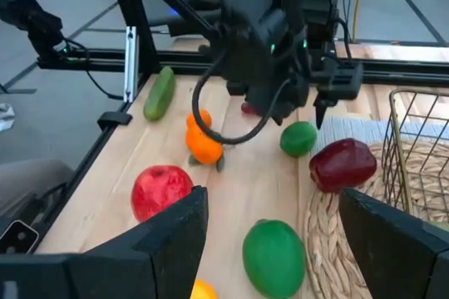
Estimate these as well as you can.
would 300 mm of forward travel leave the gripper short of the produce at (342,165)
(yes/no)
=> no
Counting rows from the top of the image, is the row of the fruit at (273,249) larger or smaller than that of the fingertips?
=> larger
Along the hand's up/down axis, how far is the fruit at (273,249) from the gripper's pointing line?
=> down: 136 mm
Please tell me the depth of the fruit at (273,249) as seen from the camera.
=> about 276 mm
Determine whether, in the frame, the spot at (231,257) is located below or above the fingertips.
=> below
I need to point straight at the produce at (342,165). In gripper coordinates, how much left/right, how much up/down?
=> right: 104 mm, down: 84 mm
